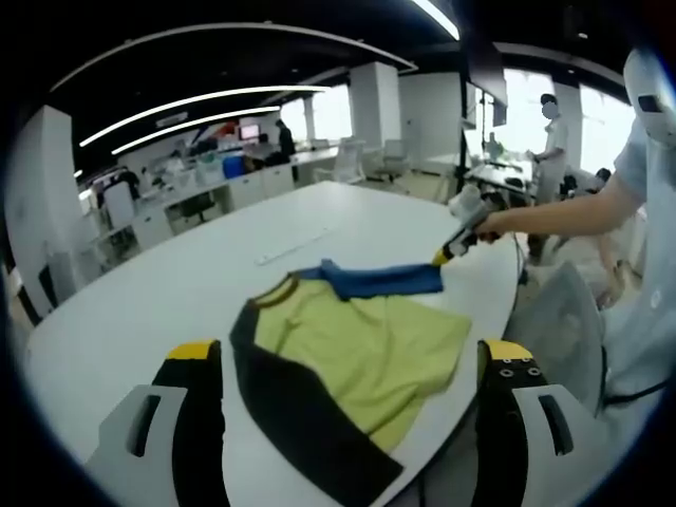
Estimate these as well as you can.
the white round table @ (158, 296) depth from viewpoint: 46.6 cm.
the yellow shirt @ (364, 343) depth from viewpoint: 34.2 cm.
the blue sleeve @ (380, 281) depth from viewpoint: 47.3 cm.
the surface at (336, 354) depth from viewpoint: 33.1 cm.
